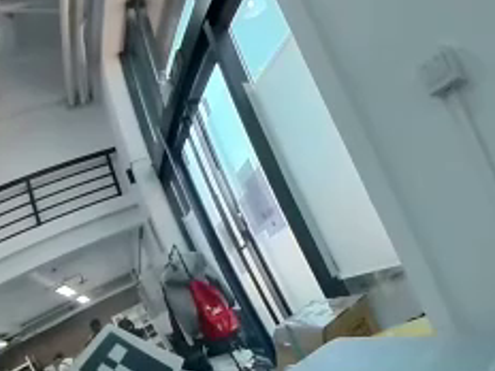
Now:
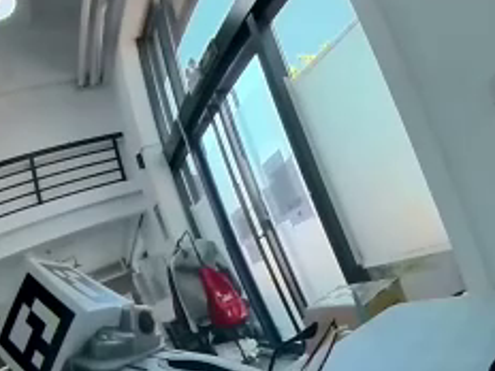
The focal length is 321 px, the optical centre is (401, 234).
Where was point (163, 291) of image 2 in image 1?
[161, 304]
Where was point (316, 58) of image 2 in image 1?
[272, 60]
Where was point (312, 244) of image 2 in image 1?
[289, 254]
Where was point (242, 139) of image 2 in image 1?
[215, 149]
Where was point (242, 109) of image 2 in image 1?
[212, 118]
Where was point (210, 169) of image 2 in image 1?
[192, 180]
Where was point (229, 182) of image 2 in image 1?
[209, 193]
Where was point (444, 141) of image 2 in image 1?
[381, 145]
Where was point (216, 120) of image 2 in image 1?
[191, 131]
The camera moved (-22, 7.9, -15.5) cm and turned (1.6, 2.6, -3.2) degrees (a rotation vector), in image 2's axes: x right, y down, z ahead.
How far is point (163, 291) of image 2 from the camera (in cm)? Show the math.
In image 1: (161, 304)
Lens distortion: too large to triangulate
Depth ≈ 347.9 cm
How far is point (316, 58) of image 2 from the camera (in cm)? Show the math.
In image 1: (272, 60)
Lens distortion: too large to triangulate
Depth ≈ 165.2 cm
